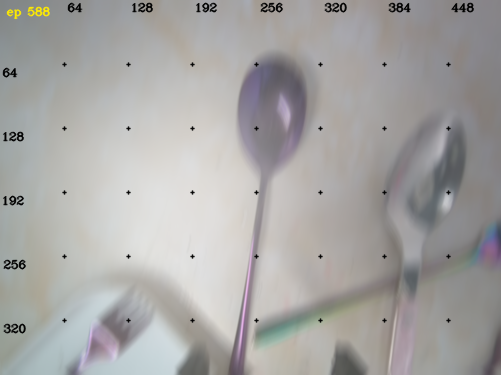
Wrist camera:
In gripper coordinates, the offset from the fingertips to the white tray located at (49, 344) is 15.3cm to the left, 6.0cm down and 4.1cm forward.
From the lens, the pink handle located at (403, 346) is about 15.3cm away.
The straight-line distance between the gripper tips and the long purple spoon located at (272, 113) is 10.6cm.
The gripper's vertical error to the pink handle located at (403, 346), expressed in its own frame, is 5.4cm down.
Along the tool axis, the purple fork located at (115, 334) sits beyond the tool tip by 3.7cm.
